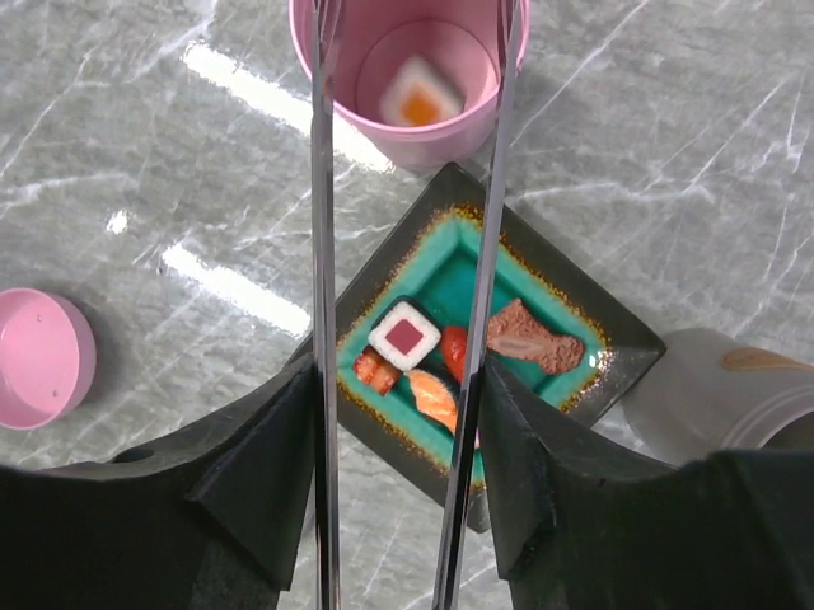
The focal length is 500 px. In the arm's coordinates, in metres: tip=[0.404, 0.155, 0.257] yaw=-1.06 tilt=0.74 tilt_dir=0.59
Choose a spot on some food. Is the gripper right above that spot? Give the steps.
Food: at (405, 336)
Where the gripper would land: (436, 284)
Gap right in the picture ~ -0.022 m
Gap up in the picture ~ -0.035 m
Picture right, in the arm's axes = (cos(yaw), sin(yaw)) = (cos(-1.06), sin(-1.06)) = (0.489, -0.872)
Picture up, in the arm's axes = (-sin(yaw), cos(yaw)) = (0.872, 0.489)
Move = gap right * picture right + gap up * picture up = -0.022 * (0.489, -0.872) + (-0.035) * (0.872, 0.489) = (-0.041, 0.002) m
Goal = tip + move = (0.404, 0.155) + (-0.041, 0.002) = (0.363, 0.157) m
Distance to move = sqrt((-0.041)**2 + 0.002**2) = 0.041 m
Lined up (within 0.02 m)? 0.041 >= 0.02, so no
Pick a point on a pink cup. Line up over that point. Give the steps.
Pink cup: at (453, 32)
Where the gripper would land: (436, 284)
Gap right in the picture ~ 0.011 m
Gap up in the picture ~ 0.182 m
Picture right, in the arm's axes = (cos(yaw), sin(yaw)) = (cos(-1.06), sin(-1.06)) = (0.489, -0.872)
Picture up, in the arm's axes = (-sin(yaw), cos(yaw)) = (0.872, 0.489)
Move = gap right * picture right + gap up * picture up = 0.011 * (0.489, -0.872) + 0.182 * (0.872, 0.489) = (0.164, 0.079) m
Goal = tip + move = (0.404, 0.155) + (0.164, 0.079) = (0.568, 0.234) m
Distance to move = sqrt(0.164**2 + 0.079**2) = 0.182 m
Lined up already (within 0.02 m)? 0.182 >= 0.02, so no
